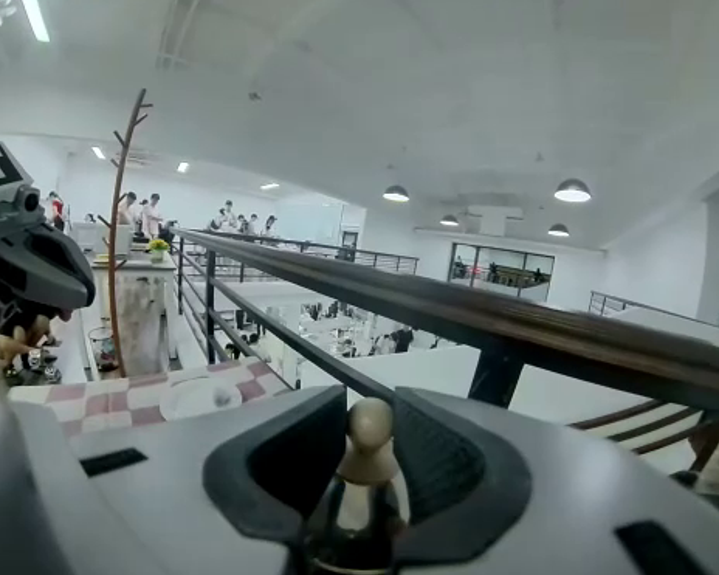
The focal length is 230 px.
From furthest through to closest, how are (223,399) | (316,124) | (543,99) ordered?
(316,124) > (543,99) > (223,399)

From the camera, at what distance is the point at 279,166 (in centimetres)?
408.3

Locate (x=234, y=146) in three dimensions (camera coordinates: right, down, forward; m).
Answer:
(-2.165, -2.379, 3.357)

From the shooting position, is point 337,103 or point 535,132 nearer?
point 535,132

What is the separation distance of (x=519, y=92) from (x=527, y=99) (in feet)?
0.56

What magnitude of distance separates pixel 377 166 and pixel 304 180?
1.72 m

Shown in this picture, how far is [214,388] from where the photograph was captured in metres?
0.42

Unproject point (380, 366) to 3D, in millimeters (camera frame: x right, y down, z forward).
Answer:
(198, 768, 2191)

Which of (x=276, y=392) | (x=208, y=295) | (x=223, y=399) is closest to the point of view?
(x=223, y=399)

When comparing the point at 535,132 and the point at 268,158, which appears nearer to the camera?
the point at 535,132

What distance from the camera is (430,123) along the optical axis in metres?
3.20

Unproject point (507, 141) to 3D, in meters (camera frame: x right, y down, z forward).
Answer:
(2.438, -2.418, 3.027)

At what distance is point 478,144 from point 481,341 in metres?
4.45

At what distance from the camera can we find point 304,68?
8.165ft

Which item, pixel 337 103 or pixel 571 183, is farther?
pixel 337 103

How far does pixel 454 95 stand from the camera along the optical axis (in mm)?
2476

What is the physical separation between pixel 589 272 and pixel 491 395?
6942 mm

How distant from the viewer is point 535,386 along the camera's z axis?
1349 millimetres

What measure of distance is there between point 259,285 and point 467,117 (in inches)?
177.83

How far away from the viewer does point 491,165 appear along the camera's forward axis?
150.59 inches

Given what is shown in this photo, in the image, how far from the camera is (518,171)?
368.5 centimetres

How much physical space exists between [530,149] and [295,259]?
175.48 inches

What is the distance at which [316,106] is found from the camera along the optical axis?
330.7cm
